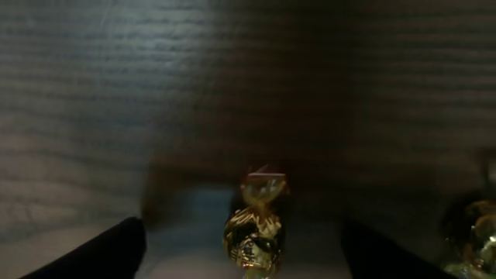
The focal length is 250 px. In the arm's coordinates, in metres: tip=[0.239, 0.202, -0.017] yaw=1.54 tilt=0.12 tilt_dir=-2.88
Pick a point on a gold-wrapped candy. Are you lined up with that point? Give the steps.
Gold-wrapped candy: pixel (253, 232)
Going straight down, the gripper lands at: (247, 219)
Error right in the picture: about 0.003 m
Error up in the picture: about 0.001 m
Picture right, in the arm's axes = (cos(yaw), sin(yaw)) = (cos(1.54), sin(1.54)) = (0.031, 1.000)
Picture up, in the arm's axes = (-sin(yaw), cos(yaw)) = (-1.000, 0.031)
Move = error right * picture right + error up * picture up = 0.003 * (0.031, 1.000) + 0.001 * (-1.000, 0.031) = (-0.001, 0.003) m
Target = tip + move = (0.239, 0.202) + (-0.001, 0.003) = (0.238, 0.205) m
Length of the move = sqrt((-0.001)^2 + 0.003^2) = 0.003 m
Lined up (within 0.02 m)? 0.003 < 0.02, so yes
